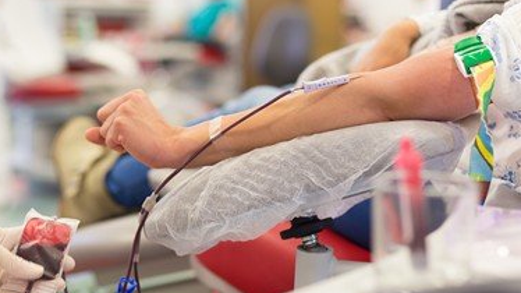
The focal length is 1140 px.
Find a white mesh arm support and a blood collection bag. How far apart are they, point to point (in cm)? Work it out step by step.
White mesh arm support: pixel (290, 183), depth ≈ 121.5 cm
Blood collection bag: pixel (43, 250), depth ≈ 128.2 cm
Gap in the image plane ≈ 28.4 cm
Depth gap = 128.2 - 121.5 = 6.7 cm
Distance = √(gap in the image plane² + depth gap²) = √(28.4² + 6.7²) = 29.2 cm
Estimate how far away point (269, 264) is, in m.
1.511
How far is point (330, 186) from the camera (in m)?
1.216
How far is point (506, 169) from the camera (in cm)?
139.1
